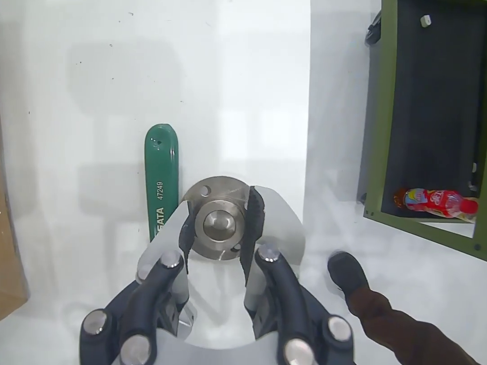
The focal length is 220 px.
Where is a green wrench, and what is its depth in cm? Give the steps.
Pixel: (161, 142)
Edges: (146, 182), (178, 182)
Size in pixels = 178 - 146 = 32 px
True size ≈ 2.1 cm
Depth = focal length × true size / size in pixels = 220 × 2.1 / 32 = 14.4 cm
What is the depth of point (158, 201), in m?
0.14
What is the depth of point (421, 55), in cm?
55.4
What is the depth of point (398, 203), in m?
0.60
